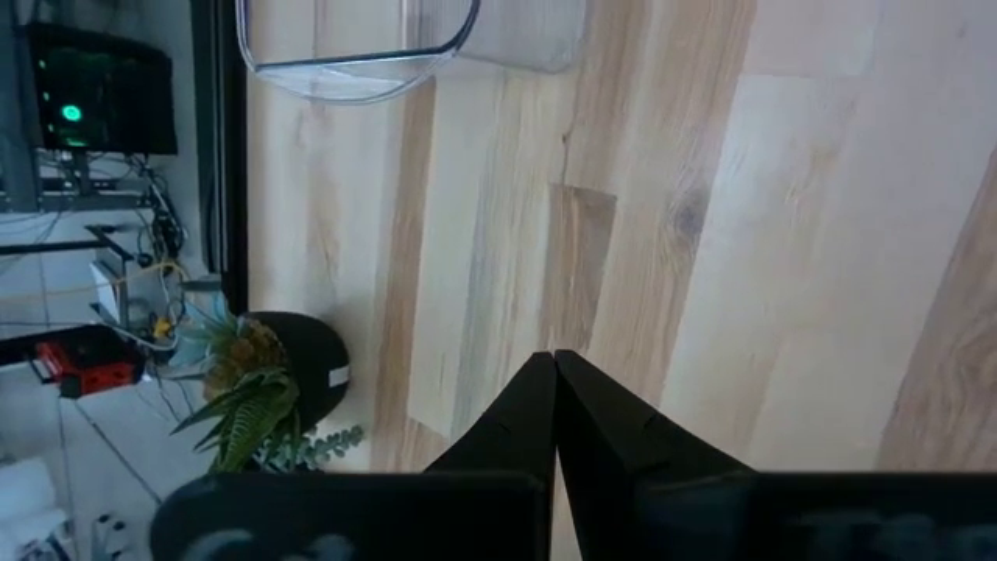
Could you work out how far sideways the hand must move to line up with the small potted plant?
Left 17.1 centimetres
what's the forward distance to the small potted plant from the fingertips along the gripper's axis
20.8 centimetres
